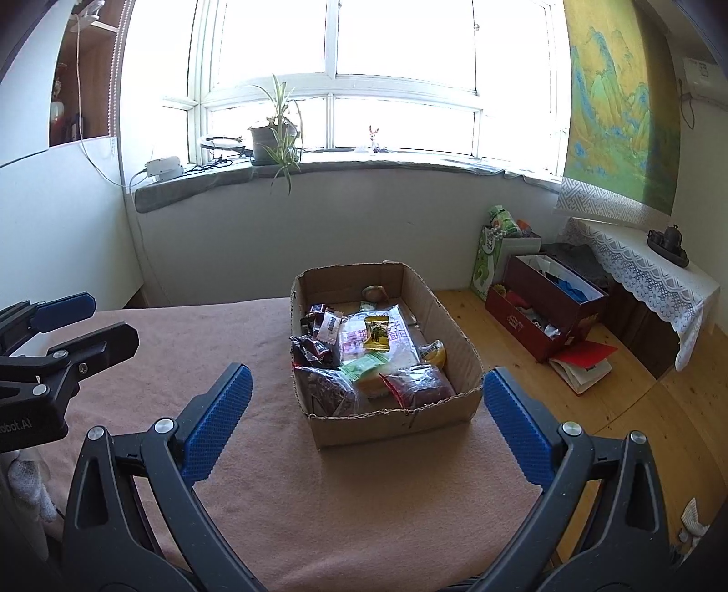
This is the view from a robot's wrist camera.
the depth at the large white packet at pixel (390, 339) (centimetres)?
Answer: 29.9cm
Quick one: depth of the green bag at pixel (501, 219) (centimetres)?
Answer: 80.7cm
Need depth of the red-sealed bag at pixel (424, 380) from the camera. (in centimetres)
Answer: 24.8cm
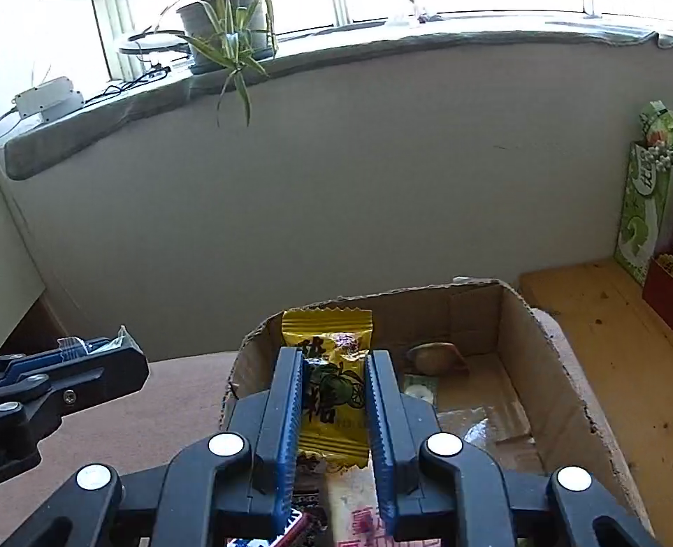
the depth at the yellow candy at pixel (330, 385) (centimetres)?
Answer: 12.5cm
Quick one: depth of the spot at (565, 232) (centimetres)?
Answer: 71.8cm
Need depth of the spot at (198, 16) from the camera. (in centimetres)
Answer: 53.6cm
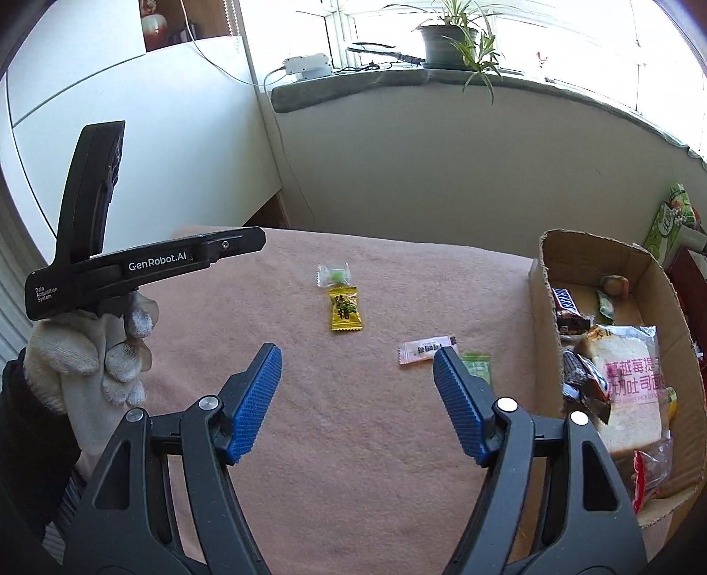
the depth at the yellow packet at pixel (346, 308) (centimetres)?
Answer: 25.8cm
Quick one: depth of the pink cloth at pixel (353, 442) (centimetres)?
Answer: 17.5cm
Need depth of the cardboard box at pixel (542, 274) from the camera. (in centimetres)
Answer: 18.4cm
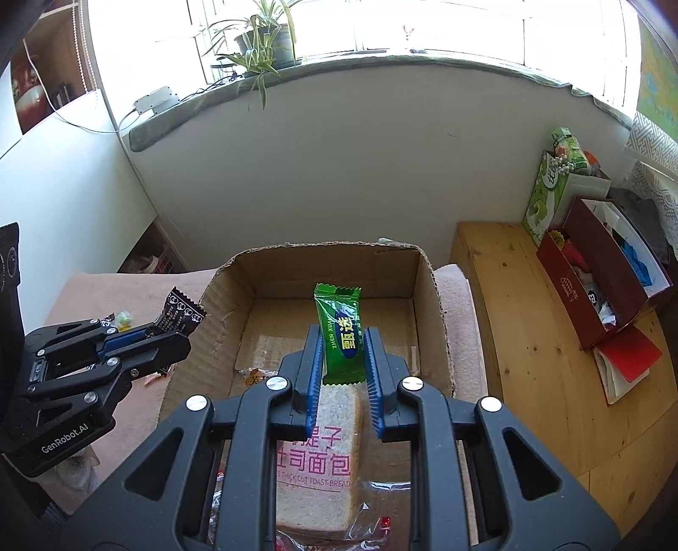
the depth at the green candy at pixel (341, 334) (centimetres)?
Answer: 11.4cm
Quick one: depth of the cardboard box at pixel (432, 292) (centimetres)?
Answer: 16.9cm
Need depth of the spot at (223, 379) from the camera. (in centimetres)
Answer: 18.7cm
